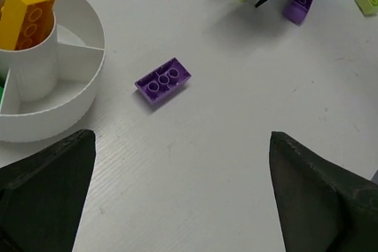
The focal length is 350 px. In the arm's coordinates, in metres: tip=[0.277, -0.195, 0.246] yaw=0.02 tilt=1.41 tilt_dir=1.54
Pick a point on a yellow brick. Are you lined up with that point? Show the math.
Yellow brick: pixel (27, 15)
Going straight down, the gripper lands at: (115, 225)
Offset right in the image ≈ -0.098 m
Offset up in the image ≈ 0.126 m
Image right, in the arm's axes = (cos(yaw), sin(yaw)) = (cos(0.02), sin(0.02)) = (1.000, 0.020)
Image up, in the arm's axes = (-sin(yaw), cos(yaw)) = (-0.020, 1.000)
Move = offset right × image right + offset up × image up = -0.098 × (1.000, 0.020) + 0.126 × (-0.020, 1.000) = (-0.101, 0.124) m
New position = tip + move = (0.277, -0.195) + (-0.101, 0.124) = (0.176, -0.071) m
Distance to move = √((-0.101)² + 0.124²) = 0.160 m
Lined up (within 0.02 m)? 0.160 ≥ 0.02, so no
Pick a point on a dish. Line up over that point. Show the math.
Dish: pixel (32, 126)
Going straight down, the gripper lands at: (115, 225)
Offset right in the image ≈ -0.086 m
Offset up in the image ≈ 0.065 m
Image right, in the arm's axes = (cos(yaw), sin(yaw)) = (cos(0.02), sin(0.02)) = (1.000, 0.020)
Image up, in the arm's axes = (-sin(yaw), cos(yaw)) = (-0.020, 1.000)
Move = offset right × image right + offset up × image up = -0.086 × (1.000, 0.020) + 0.065 × (-0.020, 1.000) = (-0.087, 0.063) m
New position = tip + move = (0.277, -0.195) + (-0.087, 0.063) = (0.190, -0.132) m
Distance to move = √((-0.087)² + 0.063²) = 0.107 m
Lined up before moving (within 0.02 m)? 0.107 ≥ 0.02, so no
